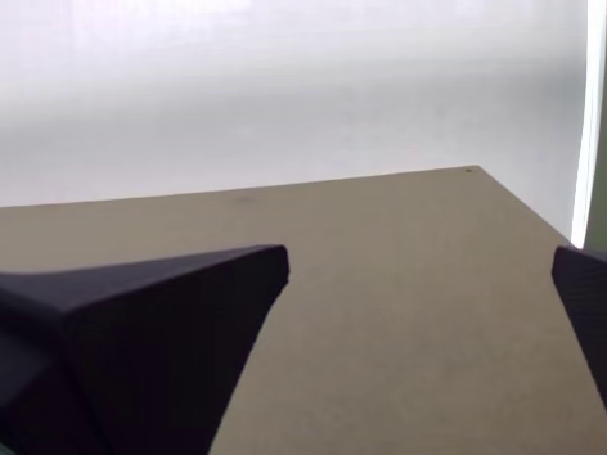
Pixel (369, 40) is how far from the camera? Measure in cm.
56.4
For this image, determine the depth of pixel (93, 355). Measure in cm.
5.6
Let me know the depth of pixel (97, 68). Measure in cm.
56.4
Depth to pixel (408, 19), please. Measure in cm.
55.3
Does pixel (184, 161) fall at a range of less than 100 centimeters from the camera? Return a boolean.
True
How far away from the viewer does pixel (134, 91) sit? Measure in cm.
58.0
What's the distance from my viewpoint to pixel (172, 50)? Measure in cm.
56.0
